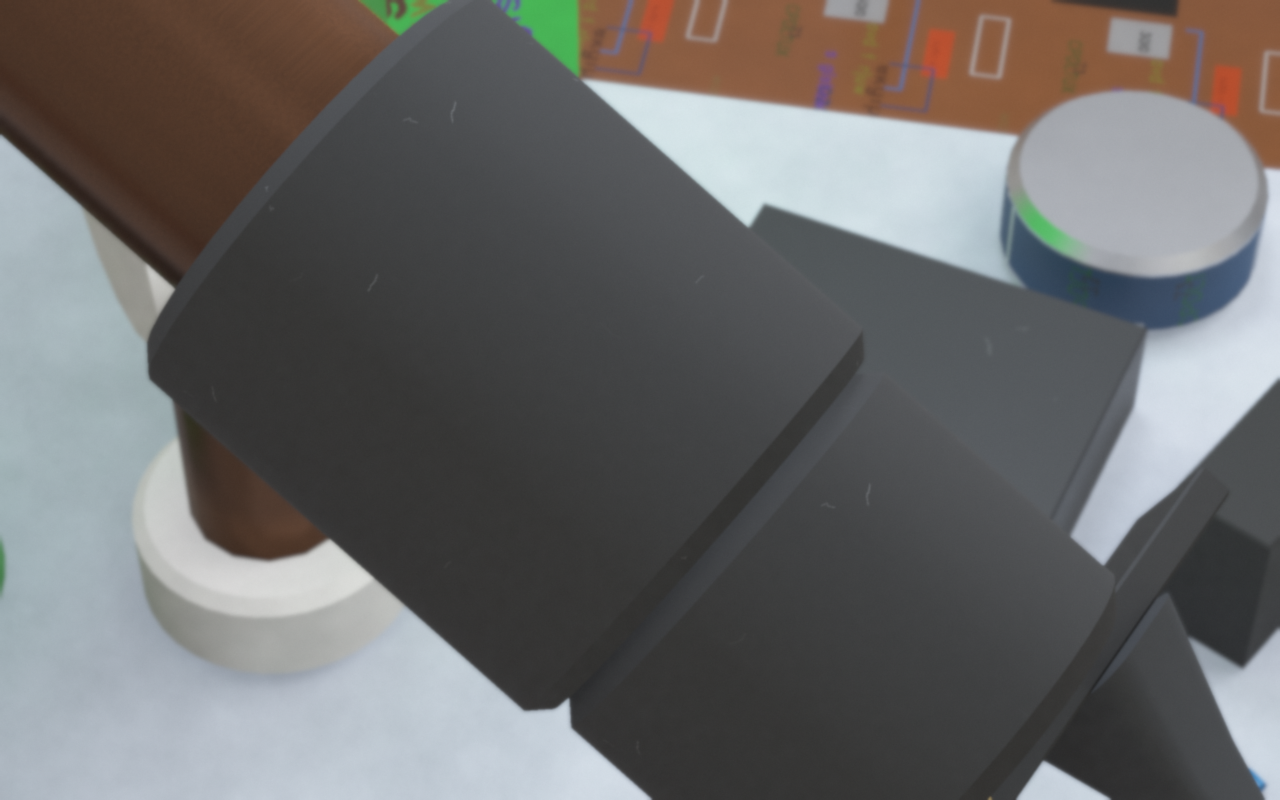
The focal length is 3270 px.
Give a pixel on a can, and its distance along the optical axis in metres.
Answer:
[1134, 208], 1.048 metres

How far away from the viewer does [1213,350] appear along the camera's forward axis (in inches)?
41.53

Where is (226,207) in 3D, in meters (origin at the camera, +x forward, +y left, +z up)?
(0.445, 0.056, 0.026)

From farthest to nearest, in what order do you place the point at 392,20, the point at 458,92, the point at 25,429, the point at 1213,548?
the point at 25,429 > the point at 1213,548 > the point at 392,20 > the point at 458,92

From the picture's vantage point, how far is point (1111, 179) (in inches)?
41.63

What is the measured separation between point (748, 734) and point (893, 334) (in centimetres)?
57.8

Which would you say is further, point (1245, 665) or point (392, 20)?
point (1245, 665)

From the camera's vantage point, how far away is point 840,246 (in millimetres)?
1033

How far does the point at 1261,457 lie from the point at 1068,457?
0.059 meters

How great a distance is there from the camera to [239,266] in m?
0.433

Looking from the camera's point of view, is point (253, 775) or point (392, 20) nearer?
point (392, 20)

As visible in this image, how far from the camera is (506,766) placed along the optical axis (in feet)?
3.102

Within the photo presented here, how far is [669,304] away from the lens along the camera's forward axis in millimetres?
436

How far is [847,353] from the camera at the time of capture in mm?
449

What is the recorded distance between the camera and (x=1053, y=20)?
7.696 feet

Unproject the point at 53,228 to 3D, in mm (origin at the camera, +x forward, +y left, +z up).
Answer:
(1091, 196, 57)

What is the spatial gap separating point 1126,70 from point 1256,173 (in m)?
1.270

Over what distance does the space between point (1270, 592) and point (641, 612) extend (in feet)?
1.793
